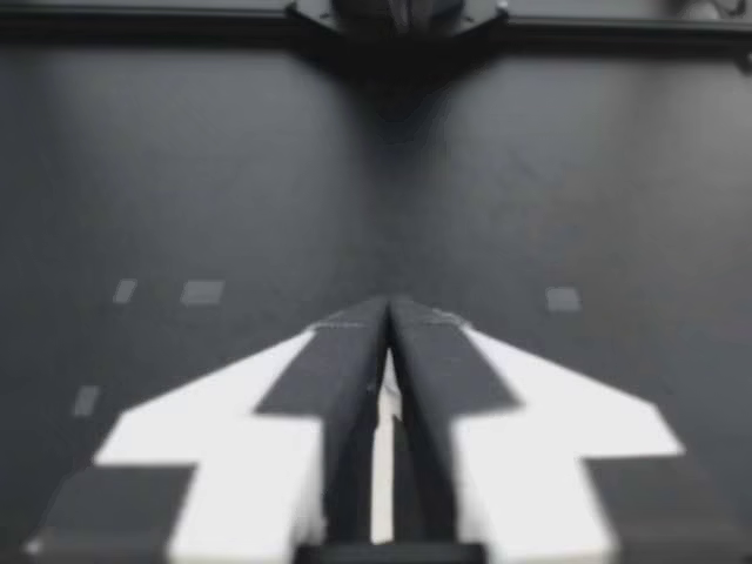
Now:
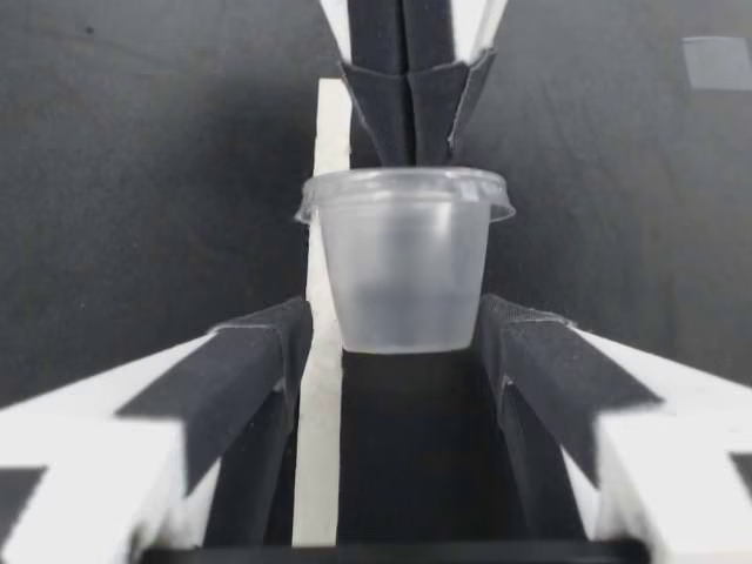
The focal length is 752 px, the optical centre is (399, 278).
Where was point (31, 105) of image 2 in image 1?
[253, 321]
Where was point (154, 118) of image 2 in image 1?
[307, 325]
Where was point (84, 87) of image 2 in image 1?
[276, 313]
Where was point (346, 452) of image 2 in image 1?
[395, 451]
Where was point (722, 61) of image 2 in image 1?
[563, 297]
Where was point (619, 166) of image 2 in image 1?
[515, 340]
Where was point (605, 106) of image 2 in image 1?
[509, 316]
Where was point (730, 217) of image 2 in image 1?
[566, 360]
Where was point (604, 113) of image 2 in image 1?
[508, 319]
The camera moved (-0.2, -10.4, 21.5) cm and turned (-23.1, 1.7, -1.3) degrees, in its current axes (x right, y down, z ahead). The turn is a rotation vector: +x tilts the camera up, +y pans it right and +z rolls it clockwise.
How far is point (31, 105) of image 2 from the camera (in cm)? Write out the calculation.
In image 1: (253, 321)
Lens distortion: small
With the camera's turn undone = (253, 321) rotated by (23.1, -1.7, 1.3) degrees = (222, 2)
Disparity in x = 222 - 31 = 191 px
Pixels from centre = 222 - 399 = -177 px
Depth = (focal length * move right - pixels from centre * move ahead) / disparity = (752 * (-0.2) - (-177) * 21.5) / 191 = (-150.4 - (-3805.5)) / 191 = 3655.1 / 191 = 19.1 cm
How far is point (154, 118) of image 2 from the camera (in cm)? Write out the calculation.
In image 1: (307, 325)
Lens distortion: small
With the camera's turn undone = (307, 325) rotated by (23.1, -1.7, 1.3) degrees = (280, 8)
Disparity in x = 280 - 154 = 126 px
Pixels from centre = 280 - 399 = -119 px
Depth = (focal length * move right - pixels from centre * move ahead) / disparity = (752 * (-0.2) - (-119) * 21.5) / 126 = (-150.4 - (-2558.5)) / 126 = 2408.1 / 126 = 19.1 cm
